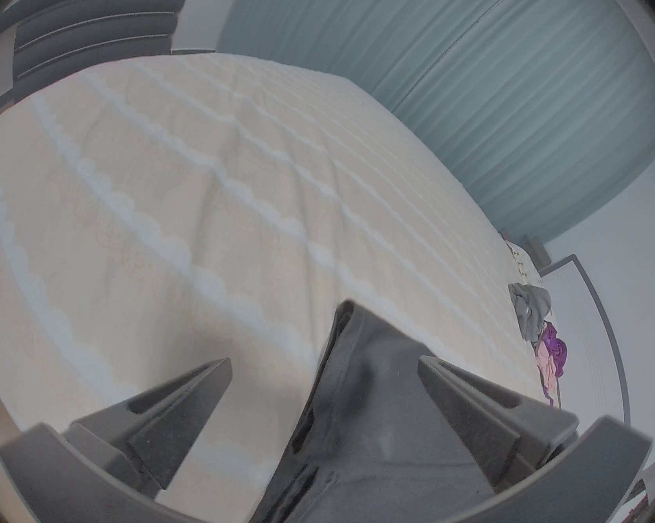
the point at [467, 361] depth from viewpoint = 225 mm
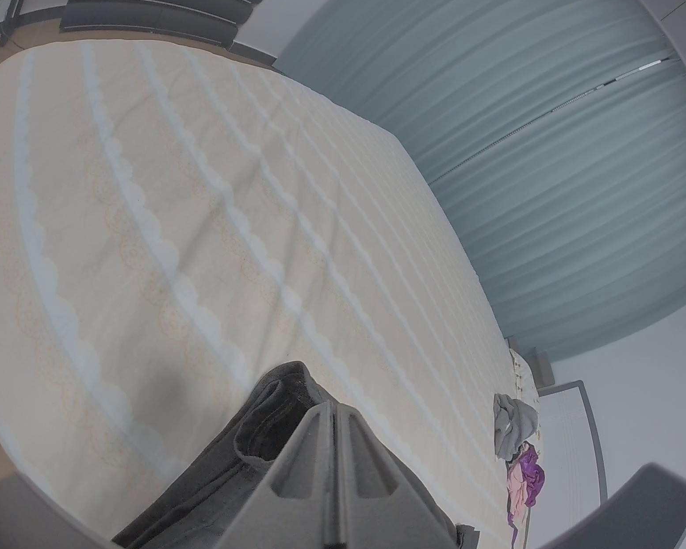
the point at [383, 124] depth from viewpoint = 1403 mm
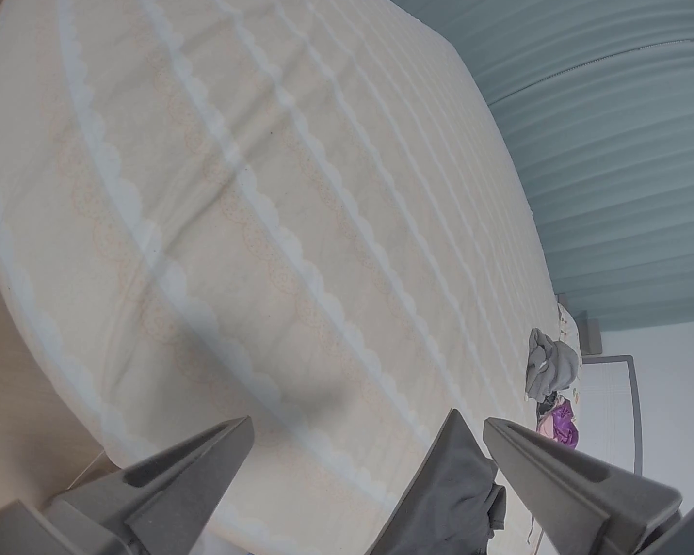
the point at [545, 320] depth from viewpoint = 796 mm
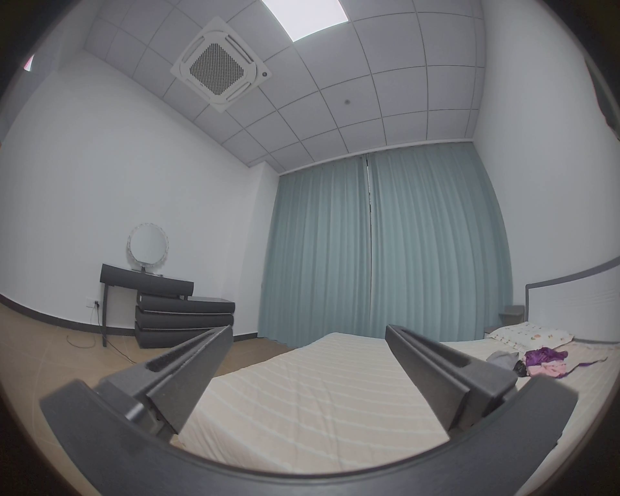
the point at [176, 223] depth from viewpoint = 1778 mm
